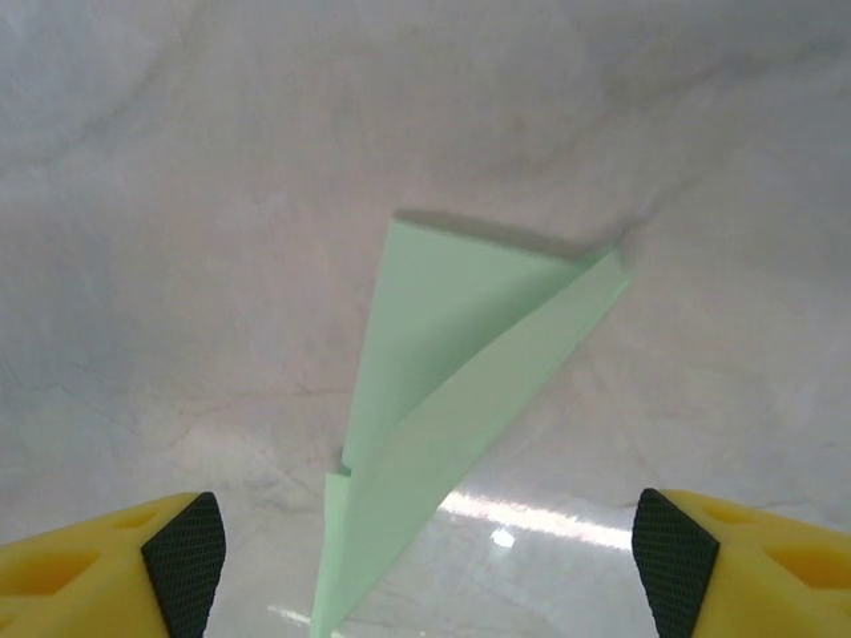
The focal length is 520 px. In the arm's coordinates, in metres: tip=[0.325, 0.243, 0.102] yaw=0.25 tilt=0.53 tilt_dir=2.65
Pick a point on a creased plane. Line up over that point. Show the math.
Creased plane: pixel (452, 386)
Going straight down, the gripper lands at: (533, 397)
Error right in the picture ≈ -0.029 m
Error up in the picture ≈ 0.002 m
Picture right, in the arm's axes = (cos(yaw), sin(yaw)) = (cos(0.25), sin(0.25)) = (0.969, 0.247)
Picture up, in the arm's axes = (-sin(yaw), cos(yaw)) = (-0.247, 0.969)
Move = error right × picture right + error up × picture up = -0.029 × (0.969, 0.247) + 0.002 × (-0.247, 0.969) = (-0.029, -0.005) m
New position = tip + move = (0.325, 0.243) + (-0.029, -0.005) = (0.296, 0.238) m
Length of the move = √((-0.029)² + (-0.005)²) = 0.029 m
Lined up before the move (within 0.02 m)? 0.029 ≥ 0.02, so no
